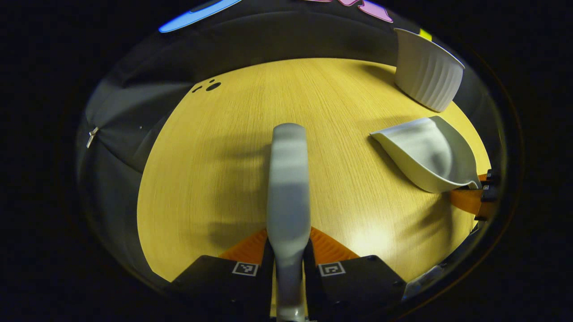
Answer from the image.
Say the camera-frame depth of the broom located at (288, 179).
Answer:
~12.5 centimetres
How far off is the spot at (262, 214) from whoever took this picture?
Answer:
~15.1 centimetres
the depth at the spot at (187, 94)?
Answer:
~38.8 centimetres
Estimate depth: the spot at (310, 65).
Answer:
~33.5 centimetres
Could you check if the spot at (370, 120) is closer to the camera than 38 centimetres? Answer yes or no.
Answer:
yes
